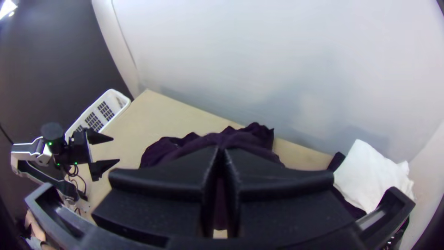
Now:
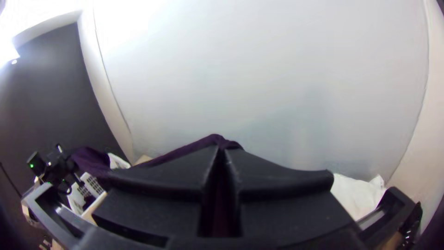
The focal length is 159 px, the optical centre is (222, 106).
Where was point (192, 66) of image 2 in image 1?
out of view
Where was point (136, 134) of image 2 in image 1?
[141, 68]
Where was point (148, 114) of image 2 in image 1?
[156, 44]
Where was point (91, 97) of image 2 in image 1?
[98, 34]
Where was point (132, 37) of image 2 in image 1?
out of view
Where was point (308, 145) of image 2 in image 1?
[339, 100]
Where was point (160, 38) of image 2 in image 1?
out of view
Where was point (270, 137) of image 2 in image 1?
[298, 80]
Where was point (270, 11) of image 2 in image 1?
out of view
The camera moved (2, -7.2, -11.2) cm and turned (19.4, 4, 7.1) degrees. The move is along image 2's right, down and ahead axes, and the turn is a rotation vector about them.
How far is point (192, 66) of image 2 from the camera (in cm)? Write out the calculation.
Same point in image 1: out of view, so can't triangulate
Depth by eye ≈ 62.2 cm
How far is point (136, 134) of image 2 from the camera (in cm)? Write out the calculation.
Same point in image 1: (141, 68)
Lens distortion: too large to triangulate
Depth by eye ≈ 114.2 cm
